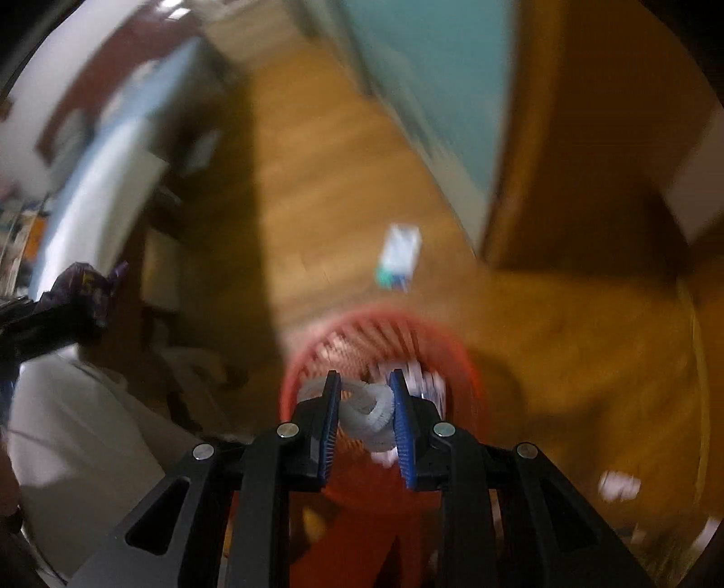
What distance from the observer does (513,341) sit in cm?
58.1

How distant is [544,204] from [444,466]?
464 mm

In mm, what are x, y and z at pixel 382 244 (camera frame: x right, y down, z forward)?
(52, -163, 688)

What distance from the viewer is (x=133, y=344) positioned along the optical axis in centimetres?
39.7

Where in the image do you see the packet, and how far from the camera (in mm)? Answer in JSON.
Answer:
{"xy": [401, 257], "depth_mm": 673}

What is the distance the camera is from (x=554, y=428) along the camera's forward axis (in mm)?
509

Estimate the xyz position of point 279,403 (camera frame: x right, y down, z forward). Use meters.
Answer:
(-0.214, 0.243, 0.671)

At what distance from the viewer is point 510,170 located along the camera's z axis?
30.4cm

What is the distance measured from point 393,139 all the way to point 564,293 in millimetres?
665

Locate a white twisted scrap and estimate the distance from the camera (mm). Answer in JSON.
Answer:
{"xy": [369, 407], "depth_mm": 124}

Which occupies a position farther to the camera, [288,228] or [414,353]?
[288,228]

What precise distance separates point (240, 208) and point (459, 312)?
2.538 ft

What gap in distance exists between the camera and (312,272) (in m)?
0.722

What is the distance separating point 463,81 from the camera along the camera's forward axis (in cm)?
24.1

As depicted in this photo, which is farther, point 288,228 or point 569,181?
point 288,228

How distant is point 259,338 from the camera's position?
2.381 feet

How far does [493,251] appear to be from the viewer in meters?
0.542

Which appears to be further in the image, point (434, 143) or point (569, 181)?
point (434, 143)

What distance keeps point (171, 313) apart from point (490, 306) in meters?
0.993

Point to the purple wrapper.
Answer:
(86, 282)
